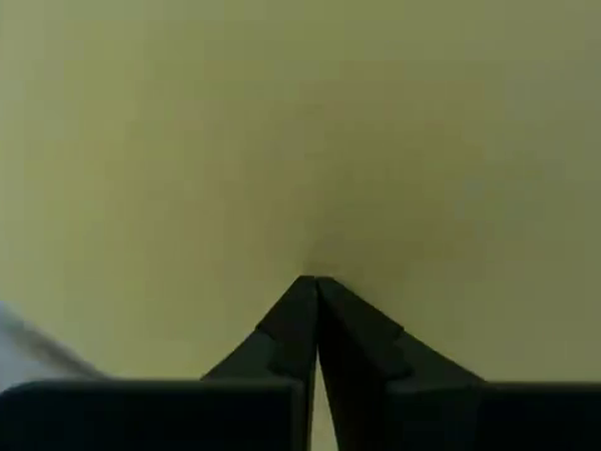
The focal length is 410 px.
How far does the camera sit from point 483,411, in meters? 0.038
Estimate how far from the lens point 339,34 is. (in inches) 3.2
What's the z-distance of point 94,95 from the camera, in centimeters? 9.1
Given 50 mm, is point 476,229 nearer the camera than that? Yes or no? No.
